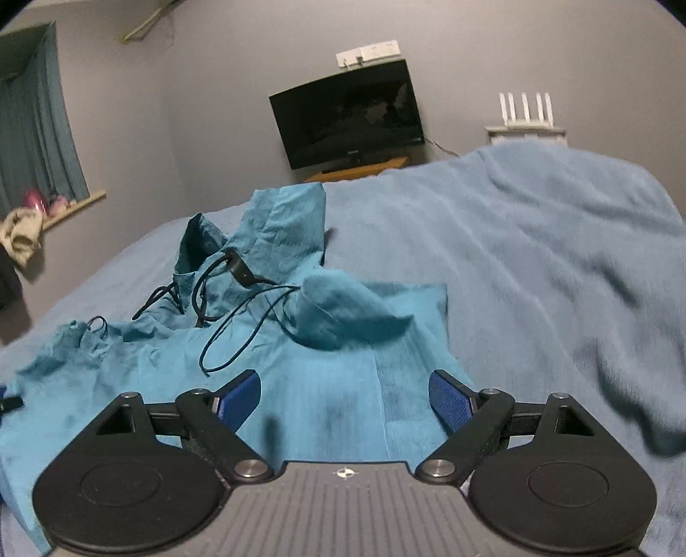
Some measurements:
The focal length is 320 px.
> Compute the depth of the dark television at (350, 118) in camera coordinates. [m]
1.51 m.
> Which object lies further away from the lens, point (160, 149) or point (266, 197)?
Point (160, 149).
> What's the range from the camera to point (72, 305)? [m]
0.63 m.
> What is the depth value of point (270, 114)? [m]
1.83 m.
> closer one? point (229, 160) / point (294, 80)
Point (294, 80).
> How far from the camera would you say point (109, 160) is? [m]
1.76 m.
